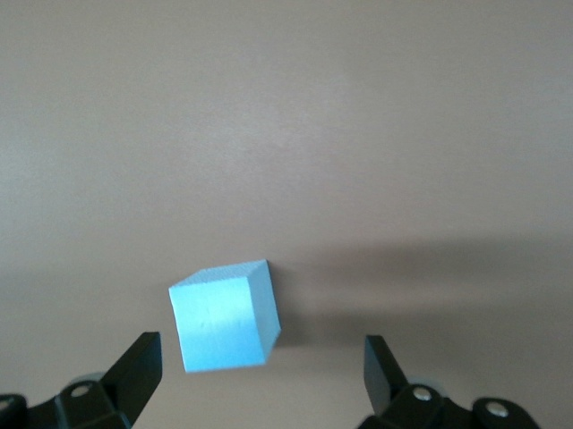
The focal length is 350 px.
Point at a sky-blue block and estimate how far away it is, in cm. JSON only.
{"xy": [227, 323], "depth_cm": 23.1}
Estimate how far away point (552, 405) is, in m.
0.26
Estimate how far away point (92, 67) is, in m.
0.30
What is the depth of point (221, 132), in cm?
28.8
